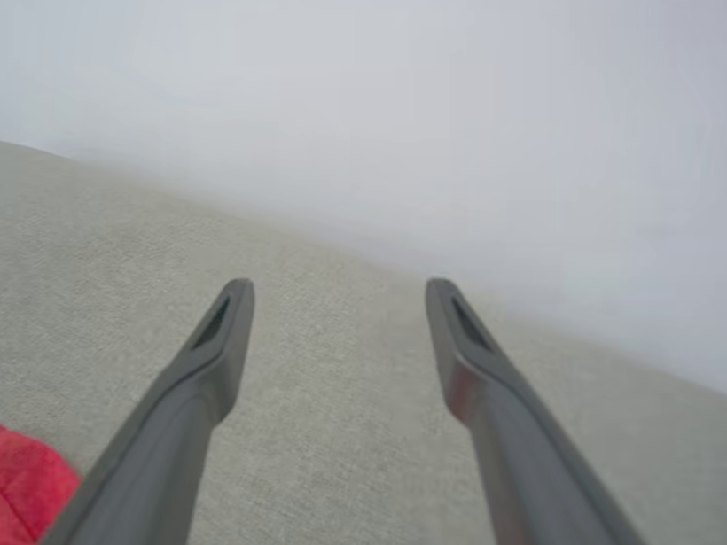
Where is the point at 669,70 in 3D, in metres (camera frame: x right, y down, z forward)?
(0.302, -0.200, 0.436)

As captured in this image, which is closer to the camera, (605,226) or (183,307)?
(183,307)

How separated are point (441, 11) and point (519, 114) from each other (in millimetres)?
141

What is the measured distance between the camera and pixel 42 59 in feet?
2.23

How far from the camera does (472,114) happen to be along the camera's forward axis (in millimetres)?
513

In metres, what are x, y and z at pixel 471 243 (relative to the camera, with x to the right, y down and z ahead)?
(0.144, -0.039, 0.596)

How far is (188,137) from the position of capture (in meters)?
0.66

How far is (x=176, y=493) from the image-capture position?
0.06 metres

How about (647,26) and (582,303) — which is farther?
(582,303)

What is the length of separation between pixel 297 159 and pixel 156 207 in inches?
8.38

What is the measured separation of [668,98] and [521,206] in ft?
0.59

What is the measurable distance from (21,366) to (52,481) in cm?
9.8

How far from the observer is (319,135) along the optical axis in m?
0.58

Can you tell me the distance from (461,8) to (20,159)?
0.57 m

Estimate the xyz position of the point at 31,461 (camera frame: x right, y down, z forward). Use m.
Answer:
(-0.187, 0.107, 0.228)

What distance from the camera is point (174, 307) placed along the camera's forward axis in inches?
13.89

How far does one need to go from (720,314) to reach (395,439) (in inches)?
19.03

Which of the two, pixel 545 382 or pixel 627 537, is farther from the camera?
pixel 545 382

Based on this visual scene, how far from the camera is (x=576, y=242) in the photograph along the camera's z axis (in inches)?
21.80

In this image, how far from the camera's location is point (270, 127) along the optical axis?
60.2cm

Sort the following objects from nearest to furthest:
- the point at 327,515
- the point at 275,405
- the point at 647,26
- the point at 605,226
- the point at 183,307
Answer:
the point at 327,515 < the point at 275,405 < the point at 183,307 < the point at 647,26 < the point at 605,226

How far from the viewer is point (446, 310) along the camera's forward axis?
9.5 centimetres

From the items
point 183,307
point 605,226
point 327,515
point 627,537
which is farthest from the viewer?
point 605,226
